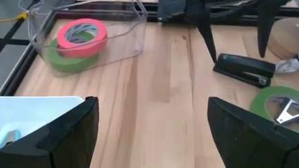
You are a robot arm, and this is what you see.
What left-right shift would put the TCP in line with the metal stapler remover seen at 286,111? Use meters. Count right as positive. 0.272
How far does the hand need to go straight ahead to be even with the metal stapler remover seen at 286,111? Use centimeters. 26.1
